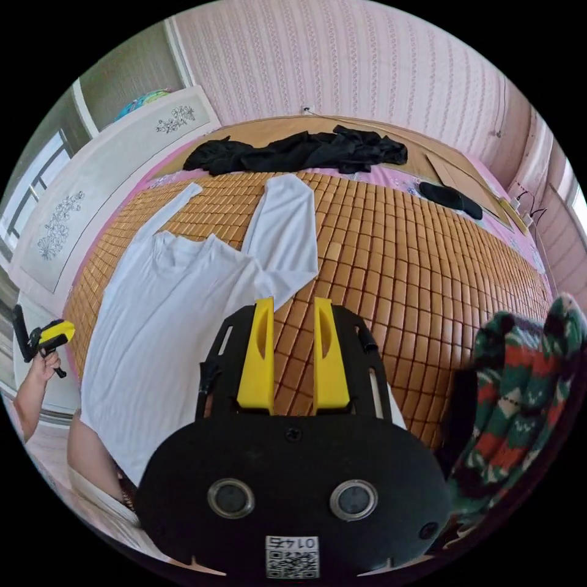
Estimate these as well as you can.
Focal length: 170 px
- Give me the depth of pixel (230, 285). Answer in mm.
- roughly 268 mm
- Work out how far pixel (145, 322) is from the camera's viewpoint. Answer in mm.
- roughly 264 mm
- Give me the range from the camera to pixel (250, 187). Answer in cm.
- roughly 38 cm
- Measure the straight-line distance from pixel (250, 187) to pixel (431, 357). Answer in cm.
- roughly 52 cm
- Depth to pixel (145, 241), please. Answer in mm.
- roughly 365 mm
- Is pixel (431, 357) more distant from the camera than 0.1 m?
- yes
